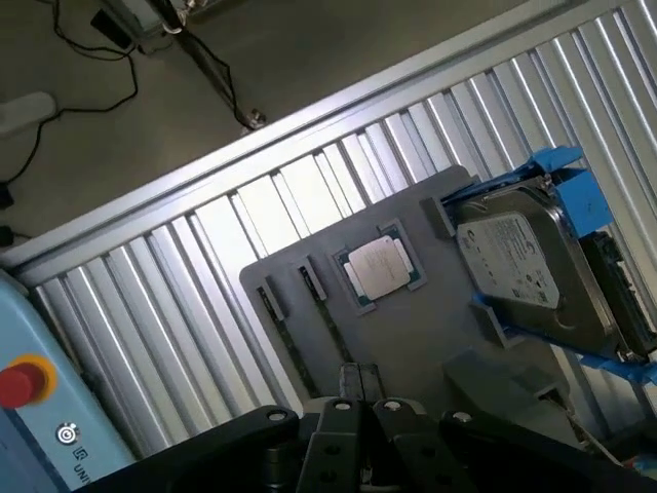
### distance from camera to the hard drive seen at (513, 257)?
0.242 m.

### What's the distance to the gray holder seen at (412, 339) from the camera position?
0.332 m.

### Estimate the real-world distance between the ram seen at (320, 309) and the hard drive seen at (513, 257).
0.154 m.

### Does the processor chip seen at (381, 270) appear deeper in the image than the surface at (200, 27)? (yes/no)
No.

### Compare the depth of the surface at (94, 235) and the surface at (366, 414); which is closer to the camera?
The surface at (366, 414).

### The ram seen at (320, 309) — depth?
0.332 m.

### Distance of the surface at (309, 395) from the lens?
0.333 m.

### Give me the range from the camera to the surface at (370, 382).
0.133 m.

